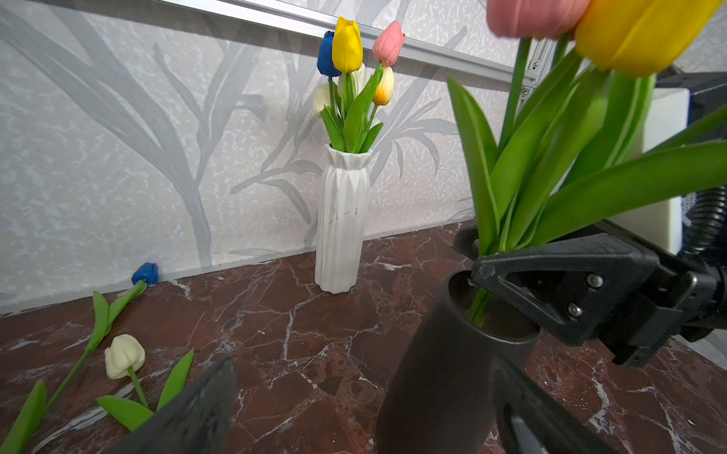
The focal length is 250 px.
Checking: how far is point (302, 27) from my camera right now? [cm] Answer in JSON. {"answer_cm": 37.1}
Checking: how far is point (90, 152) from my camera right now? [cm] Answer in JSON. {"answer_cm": 35.0}
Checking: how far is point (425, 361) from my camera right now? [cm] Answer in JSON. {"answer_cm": 19.6}
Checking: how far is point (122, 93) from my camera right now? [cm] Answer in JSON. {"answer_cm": 34.0}
